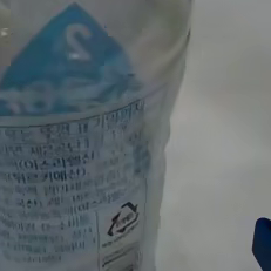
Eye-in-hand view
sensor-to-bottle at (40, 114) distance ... 8.1 cm.
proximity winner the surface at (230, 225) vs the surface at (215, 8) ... The surface at (230, 225).
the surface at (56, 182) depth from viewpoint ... 9.3 cm.
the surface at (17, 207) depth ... 9.7 cm.
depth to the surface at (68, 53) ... 7.8 cm.
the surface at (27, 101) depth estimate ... 7.9 cm.
